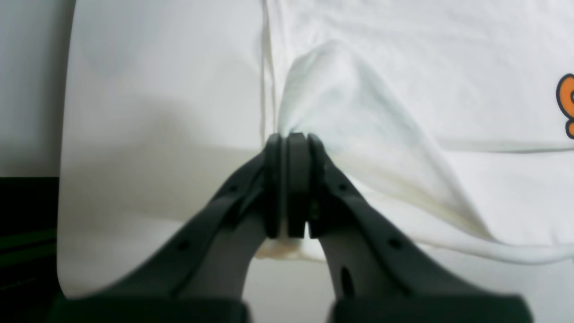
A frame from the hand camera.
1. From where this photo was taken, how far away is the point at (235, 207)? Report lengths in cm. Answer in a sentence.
The range from the camera to the point at (235, 207) is 7.6 cm.
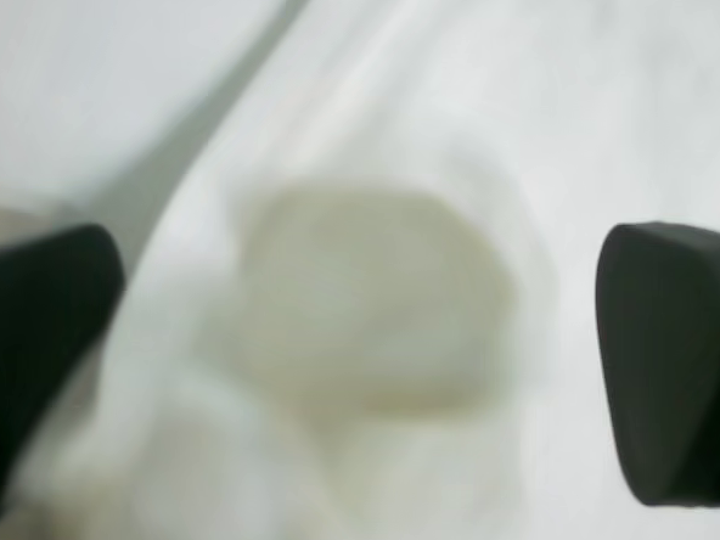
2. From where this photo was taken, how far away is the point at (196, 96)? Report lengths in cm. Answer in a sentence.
The range from the camera to the point at (196, 96) is 14.1 cm.
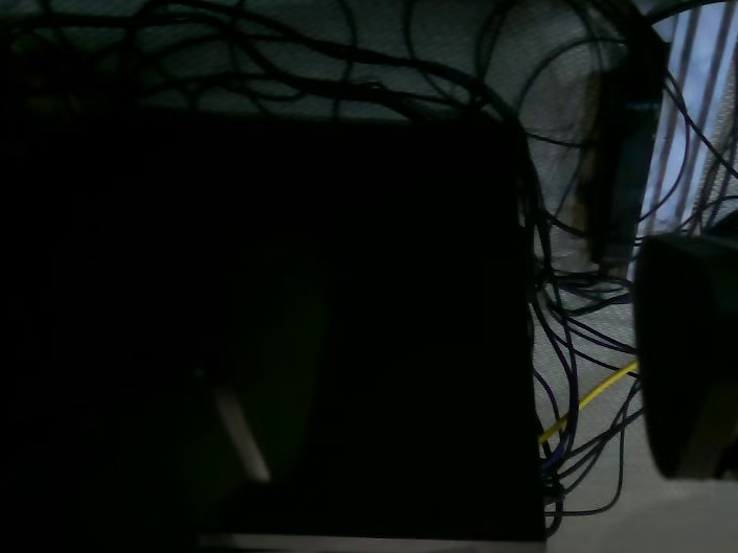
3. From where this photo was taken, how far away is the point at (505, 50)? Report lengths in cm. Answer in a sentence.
The range from the camera to the point at (505, 50) is 58.5 cm.
